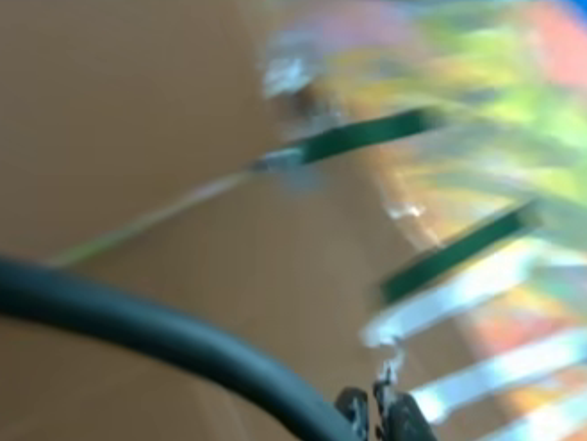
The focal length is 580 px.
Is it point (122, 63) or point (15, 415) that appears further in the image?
point (15, 415)

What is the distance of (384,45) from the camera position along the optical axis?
1062 millimetres

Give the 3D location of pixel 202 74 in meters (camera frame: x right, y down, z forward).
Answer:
(-0.099, -0.164, 0.669)

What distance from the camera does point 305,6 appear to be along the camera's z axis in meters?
1.088

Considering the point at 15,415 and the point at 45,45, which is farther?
the point at 15,415

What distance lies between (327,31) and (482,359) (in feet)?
2.137

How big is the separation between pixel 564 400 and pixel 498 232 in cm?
30.2

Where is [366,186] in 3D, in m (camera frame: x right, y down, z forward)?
(0.131, -0.060, 1.012)

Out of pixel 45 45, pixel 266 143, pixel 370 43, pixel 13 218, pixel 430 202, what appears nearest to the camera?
pixel 45 45

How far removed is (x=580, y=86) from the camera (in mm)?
1021

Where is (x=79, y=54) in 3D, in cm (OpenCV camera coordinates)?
(-18.9, -15.0, 55.3)

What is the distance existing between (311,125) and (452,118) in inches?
10.07

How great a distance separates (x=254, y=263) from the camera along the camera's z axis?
1.004 m

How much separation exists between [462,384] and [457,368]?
2.7 centimetres

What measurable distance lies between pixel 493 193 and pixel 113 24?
69.9 centimetres

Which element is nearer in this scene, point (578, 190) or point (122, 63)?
point (122, 63)

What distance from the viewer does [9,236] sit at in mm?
845

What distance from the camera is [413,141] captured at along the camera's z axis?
102.1 centimetres

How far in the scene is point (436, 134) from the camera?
1.022m

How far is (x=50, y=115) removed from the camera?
623mm

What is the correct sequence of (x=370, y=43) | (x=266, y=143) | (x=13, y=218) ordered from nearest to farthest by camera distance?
1. (x=13, y=218)
2. (x=266, y=143)
3. (x=370, y=43)

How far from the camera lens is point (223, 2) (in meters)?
0.567

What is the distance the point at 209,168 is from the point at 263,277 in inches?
8.07
